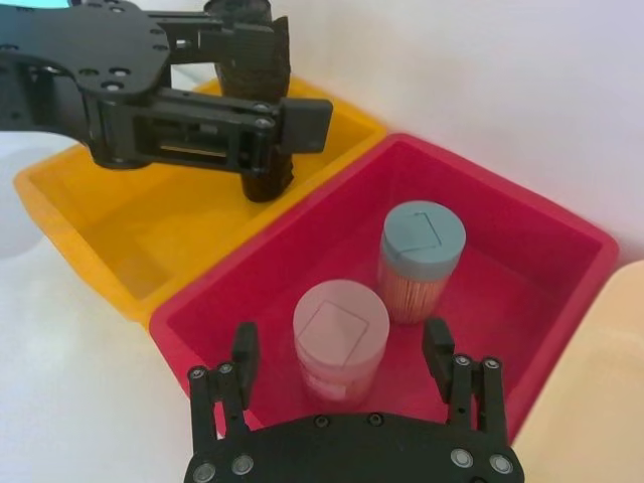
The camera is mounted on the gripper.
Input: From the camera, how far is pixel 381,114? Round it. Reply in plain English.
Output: The distance between the lens and pixel 381,114 is 14 in.
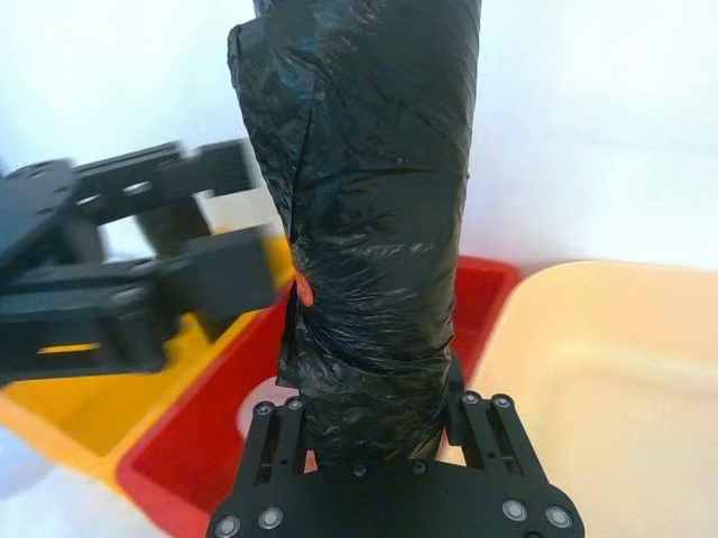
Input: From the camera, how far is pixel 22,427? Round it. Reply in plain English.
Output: The distance between the lens and pixel 22,427 is 12 in.
